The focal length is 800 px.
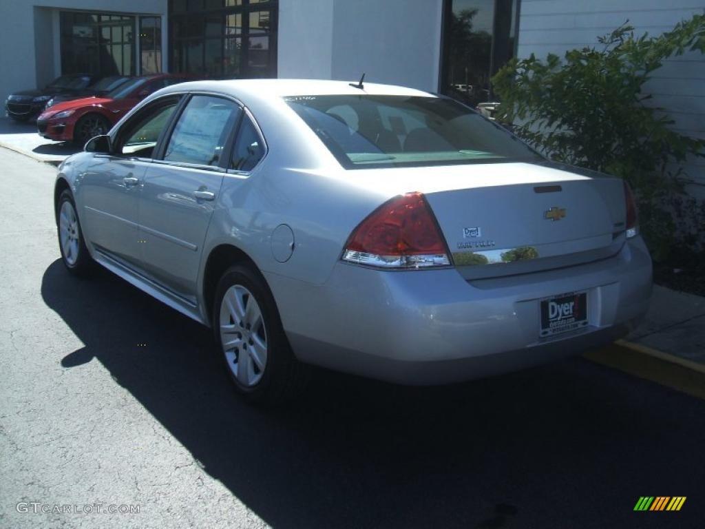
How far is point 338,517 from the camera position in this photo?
3117 millimetres

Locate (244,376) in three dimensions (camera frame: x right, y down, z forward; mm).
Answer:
(-559, 577, 4109)

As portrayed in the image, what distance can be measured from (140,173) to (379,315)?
2.48 meters

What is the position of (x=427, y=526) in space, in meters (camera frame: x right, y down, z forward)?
(0.29, 1.00, 3.06)

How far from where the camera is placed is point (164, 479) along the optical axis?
3.39 metres

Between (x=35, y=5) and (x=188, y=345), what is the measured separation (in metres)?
24.7

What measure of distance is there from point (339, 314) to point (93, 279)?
12.2 feet

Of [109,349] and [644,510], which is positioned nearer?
[644,510]

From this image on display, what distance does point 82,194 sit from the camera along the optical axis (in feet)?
19.7

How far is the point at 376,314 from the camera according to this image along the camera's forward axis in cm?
327

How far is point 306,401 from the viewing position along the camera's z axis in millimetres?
4199

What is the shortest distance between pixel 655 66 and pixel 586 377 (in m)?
3.22

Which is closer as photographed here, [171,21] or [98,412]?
[98,412]

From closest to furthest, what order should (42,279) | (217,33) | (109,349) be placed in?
(109,349) → (42,279) → (217,33)

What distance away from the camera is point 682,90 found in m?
7.21

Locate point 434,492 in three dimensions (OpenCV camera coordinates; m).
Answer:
(0.34, 0.94, 3.31)

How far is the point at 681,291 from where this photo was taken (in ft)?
20.1

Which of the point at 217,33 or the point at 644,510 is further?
the point at 217,33

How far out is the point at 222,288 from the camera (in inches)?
164

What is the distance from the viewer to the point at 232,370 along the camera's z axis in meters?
4.23

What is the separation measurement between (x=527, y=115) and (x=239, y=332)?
16.6 feet

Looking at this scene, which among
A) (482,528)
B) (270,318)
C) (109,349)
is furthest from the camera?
(109,349)

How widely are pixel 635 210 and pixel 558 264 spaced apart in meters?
0.79
